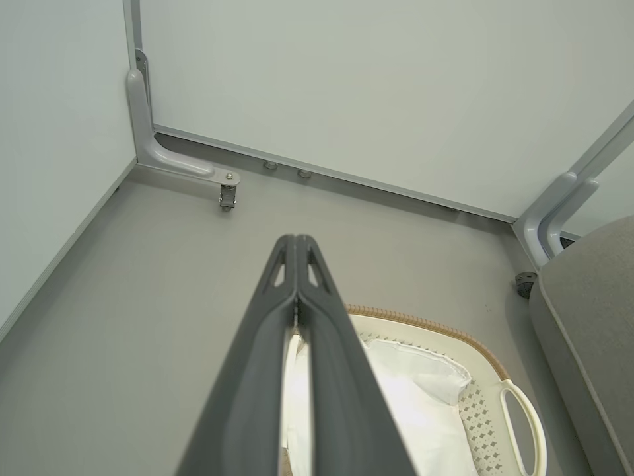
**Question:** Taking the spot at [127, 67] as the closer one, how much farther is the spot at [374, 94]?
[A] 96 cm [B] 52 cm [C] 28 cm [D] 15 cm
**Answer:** [D] 15 cm

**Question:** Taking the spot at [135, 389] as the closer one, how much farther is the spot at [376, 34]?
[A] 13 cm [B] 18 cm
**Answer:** [A] 13 cm

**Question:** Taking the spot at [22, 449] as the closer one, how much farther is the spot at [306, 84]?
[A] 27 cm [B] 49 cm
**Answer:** [A] 27 cm

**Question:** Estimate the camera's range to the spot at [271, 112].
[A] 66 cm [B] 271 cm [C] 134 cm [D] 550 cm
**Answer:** [A] 66 cm

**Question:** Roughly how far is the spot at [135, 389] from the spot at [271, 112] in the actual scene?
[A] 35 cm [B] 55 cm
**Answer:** [B] 55 cm

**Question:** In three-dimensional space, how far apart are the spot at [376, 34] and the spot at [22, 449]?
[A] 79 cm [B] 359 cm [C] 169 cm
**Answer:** [A] 79 cm

